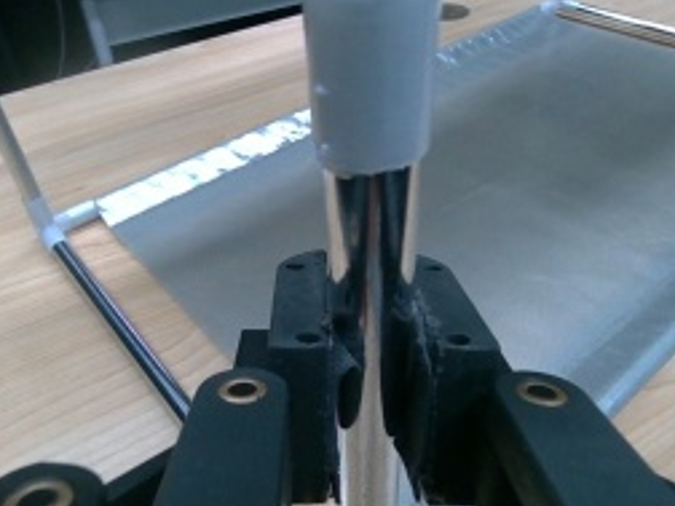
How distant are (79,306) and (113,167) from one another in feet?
0.415

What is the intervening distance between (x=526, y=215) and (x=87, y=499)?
0.964 ft

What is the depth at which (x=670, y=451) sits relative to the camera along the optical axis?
21.1cm

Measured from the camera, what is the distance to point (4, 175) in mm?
363

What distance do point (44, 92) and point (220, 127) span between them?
0.168 m

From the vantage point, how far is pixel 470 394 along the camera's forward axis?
0.078m

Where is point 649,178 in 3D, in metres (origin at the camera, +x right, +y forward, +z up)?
(0.177, 0.341, 0.043)

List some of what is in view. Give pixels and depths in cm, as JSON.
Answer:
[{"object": "grey plastic sleeve", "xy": [370, 68], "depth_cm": 6.8}]

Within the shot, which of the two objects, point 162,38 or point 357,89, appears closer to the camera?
point 357,89

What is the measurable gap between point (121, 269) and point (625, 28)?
18.31 inches

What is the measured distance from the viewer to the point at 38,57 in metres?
1.556

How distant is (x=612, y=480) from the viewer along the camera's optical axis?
0.059 m

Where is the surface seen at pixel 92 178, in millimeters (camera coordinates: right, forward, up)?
(-155, 357, 47)

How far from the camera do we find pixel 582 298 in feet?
0.883

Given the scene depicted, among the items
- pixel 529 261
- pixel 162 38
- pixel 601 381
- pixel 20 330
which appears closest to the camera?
pixel 601 381

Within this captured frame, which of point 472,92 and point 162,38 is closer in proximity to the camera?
point 472,92

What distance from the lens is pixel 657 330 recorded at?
25.4 cm

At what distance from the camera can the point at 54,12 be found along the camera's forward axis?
1541 mm
